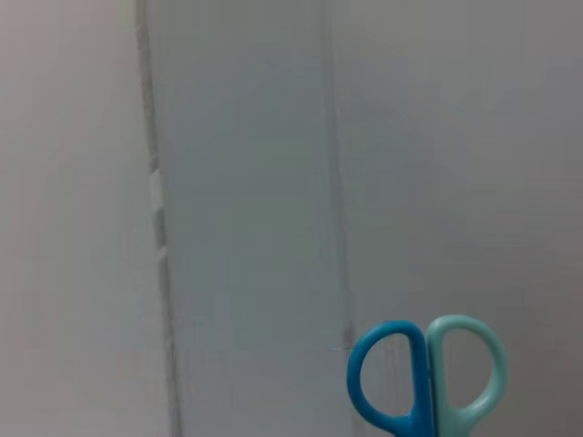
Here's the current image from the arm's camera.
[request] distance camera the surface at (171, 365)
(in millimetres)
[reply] 845 millimetres.
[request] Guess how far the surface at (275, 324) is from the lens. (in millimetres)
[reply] 632 millimetres.
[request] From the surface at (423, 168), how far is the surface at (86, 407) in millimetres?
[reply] 587 millimetres.
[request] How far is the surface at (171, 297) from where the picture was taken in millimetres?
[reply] 840 millimetres.
